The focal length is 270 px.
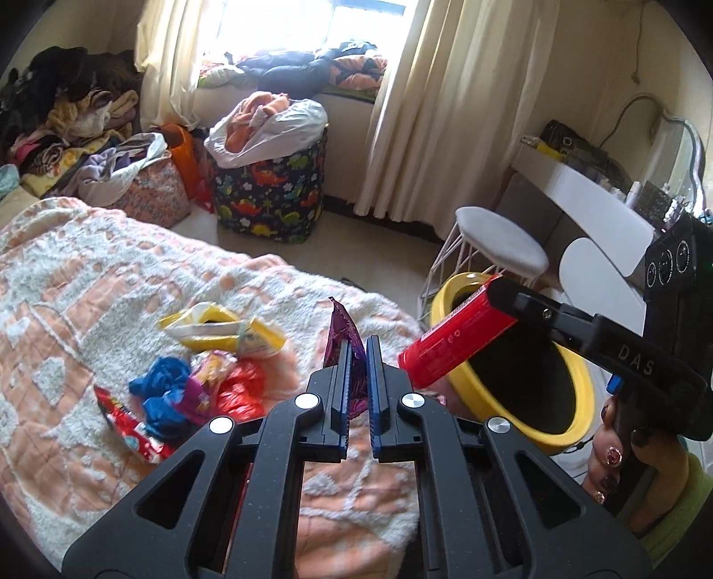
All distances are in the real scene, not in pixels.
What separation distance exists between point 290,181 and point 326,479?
997 mm

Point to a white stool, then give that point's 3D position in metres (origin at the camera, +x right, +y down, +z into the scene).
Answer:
(499, 243), at (0.415, -0.116, 0.711)

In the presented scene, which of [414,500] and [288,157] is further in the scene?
[288,157]

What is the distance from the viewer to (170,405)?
0.144m

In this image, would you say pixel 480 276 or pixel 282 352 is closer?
pixel 282 352

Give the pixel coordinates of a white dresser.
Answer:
[593,196]

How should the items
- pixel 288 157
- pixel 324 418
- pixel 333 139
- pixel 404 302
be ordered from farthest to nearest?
pixel 333 139 > pixel 404 302 > pixel 288 157 > pixel 324 418

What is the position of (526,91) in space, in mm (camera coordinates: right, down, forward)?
(746, -842, 807)

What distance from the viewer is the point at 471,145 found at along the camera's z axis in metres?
1.035

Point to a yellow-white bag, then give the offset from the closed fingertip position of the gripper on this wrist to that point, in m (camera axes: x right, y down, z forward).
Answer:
(223, 332), offset (-0.113, 0.007, 0.081)

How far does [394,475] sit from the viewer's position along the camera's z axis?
0.183 metres

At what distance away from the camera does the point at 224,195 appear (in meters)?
1.019

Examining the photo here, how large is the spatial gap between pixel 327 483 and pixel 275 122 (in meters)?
1.015

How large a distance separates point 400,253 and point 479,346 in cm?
120.1

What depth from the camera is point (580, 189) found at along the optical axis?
0.598 meters

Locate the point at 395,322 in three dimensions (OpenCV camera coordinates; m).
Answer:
(0.045, 0.045, 0.315)

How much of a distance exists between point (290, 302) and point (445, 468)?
252mm

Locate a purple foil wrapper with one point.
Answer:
(341,328)

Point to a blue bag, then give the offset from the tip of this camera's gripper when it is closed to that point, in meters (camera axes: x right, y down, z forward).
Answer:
(163,385), offset (-0.150, 0.045, 0.033)

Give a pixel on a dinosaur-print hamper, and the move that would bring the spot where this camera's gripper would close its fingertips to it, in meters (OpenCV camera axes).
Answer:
[272, 192], offset (-0.321, -0.387, 0.852)

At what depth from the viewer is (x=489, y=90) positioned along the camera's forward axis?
0.841m

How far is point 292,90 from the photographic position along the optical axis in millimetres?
1028

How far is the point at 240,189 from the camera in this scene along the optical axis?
3.196 ft
